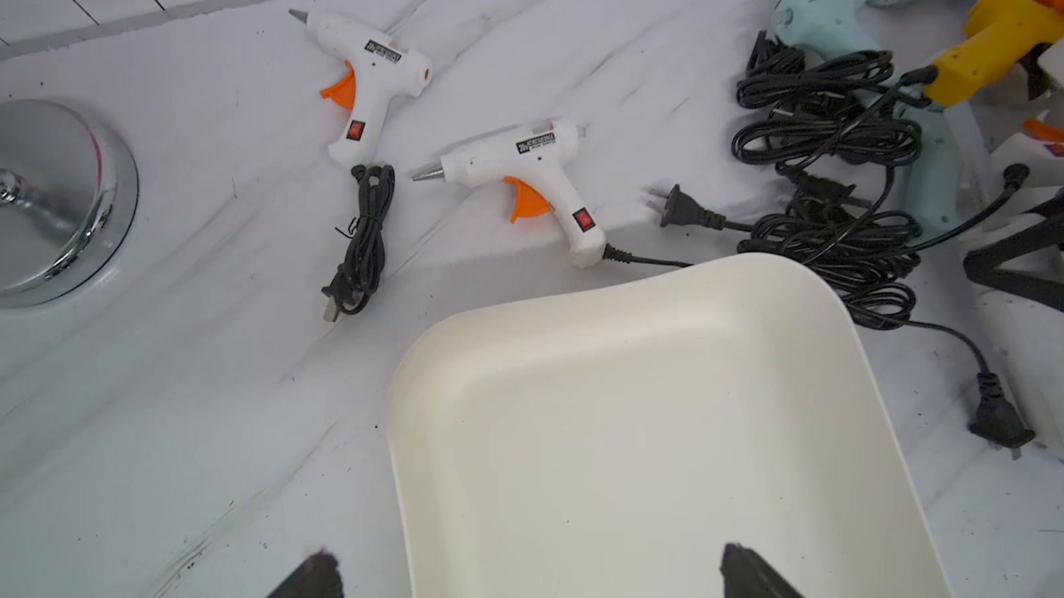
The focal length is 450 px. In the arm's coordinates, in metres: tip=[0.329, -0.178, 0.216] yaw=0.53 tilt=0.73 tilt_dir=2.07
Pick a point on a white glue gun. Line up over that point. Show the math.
White glue gun: pixel (389, 72)
Where the gripper would land: (507, 485)
Error right in the image ≈ -0.093 m
Error up in the image ≈ 0.283 m
Image right, in the arm's axes = (cos(yaw), sin(yaw)) = (cos(0.53), sin(0.53)) = (0.863, 0.506)
Image up, in the arm's axes = (-sin(yaw), cos(yaw)) = (-0.506, 0.863)
Move = error right * image right + error up * image up = -0.093 * (0.863, 0.506) + 0.283 * (-0.506, 0.863) = (-0.223, 0.197) m
Target = tip + move = (0.329, -0.178) + (-0.223, 0.197) = (0.106, 0.019) m
Distance to move = sqrt((-0.223)^2 + 0.197^2) = 0.298 m
Lined up to begin with (within 0.02 m)? 0.298 >= 0.02, so no
